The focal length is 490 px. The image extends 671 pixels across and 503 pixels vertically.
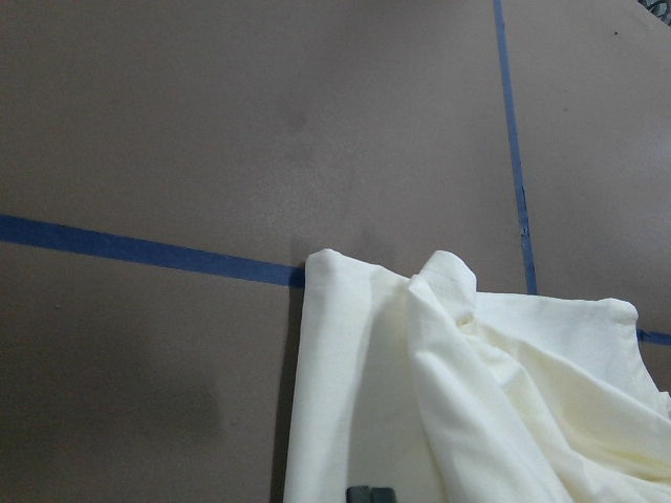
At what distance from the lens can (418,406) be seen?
0.229 meters

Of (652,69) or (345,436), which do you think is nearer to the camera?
(345,436)

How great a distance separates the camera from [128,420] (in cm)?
17.9

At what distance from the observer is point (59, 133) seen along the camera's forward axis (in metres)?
0.194

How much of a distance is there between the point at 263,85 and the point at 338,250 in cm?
9.4

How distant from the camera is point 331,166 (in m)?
0.261

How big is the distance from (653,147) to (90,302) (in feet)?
1.702

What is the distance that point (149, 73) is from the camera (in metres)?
0.221

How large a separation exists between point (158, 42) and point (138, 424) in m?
0.170

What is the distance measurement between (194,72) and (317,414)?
0.169 m

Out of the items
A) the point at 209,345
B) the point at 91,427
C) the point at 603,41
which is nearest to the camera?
the point at 91,427

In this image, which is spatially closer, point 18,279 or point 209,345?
point 18,279

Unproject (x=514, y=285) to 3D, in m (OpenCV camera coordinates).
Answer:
(0.115, 0.020, 0.314)

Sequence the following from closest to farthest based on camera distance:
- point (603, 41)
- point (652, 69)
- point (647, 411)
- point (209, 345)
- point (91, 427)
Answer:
point (91, 427) < point (209, 345) < point (647, 411) < point (603, 41) < point (652, 69)

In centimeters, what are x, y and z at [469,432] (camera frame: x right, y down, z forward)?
(5.5, 7.3, 20.0)

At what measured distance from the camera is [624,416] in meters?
0.275

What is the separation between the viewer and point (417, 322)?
22.0cm

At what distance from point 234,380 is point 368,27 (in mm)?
230

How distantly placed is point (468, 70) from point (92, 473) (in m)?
0.329

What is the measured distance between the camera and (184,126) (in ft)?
0.731

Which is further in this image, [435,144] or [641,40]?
[641,40]

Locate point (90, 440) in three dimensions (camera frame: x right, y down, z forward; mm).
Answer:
(-86, 66, 171)

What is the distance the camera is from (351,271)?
0.237 meters
